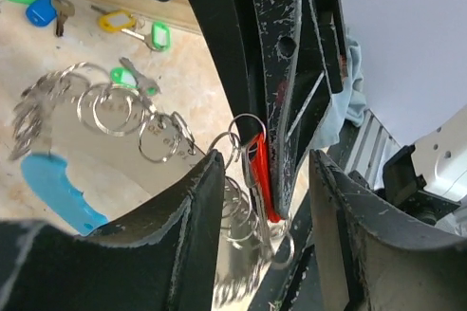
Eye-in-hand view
Question: If a robot sorting these two by position mixed up its rule and ordered them left-to-right instead of right-to-left, which comes first, the red-tagged key located at (258, 151) or the blue-tagged key located at (42, 13)?
Answer: The blue-tagged key

Question: Someone faces the lens and wants the blue-tagged key located at (42, 13). Starting from the red-tagged key located at (258, 151), which way should they reach, their left or right?
Answer: Right

Question: If the photo is cropped starting at the upper edge, would the red-tagged key located at (258, 151) be removed before the blue-tagged key located at (42, 13)?
Answer: No

Question: Is `depth(the blue-tagged key located at (42, 13)) - depth(the red-tagged key located at (258, 151))` positive or negative?
Answer: Positive

